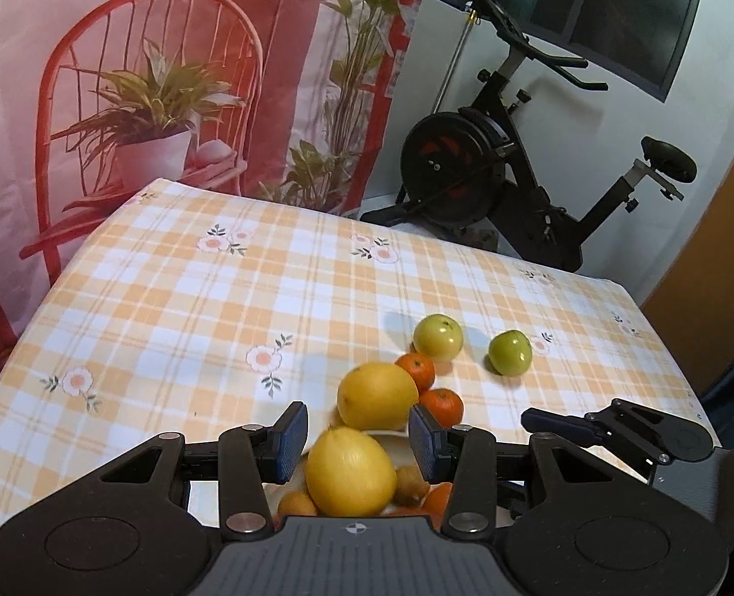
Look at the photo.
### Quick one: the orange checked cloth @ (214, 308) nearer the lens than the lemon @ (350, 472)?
No.

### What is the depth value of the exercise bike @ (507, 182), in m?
Approximately 1.301 metres.

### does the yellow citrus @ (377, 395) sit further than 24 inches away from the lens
No.

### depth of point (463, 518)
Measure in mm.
Approximately 59 millimetres.

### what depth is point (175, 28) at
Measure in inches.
Approximately 15.2 inches.

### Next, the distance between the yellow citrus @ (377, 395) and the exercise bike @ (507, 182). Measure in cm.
Approximately 127.0 centimetres.

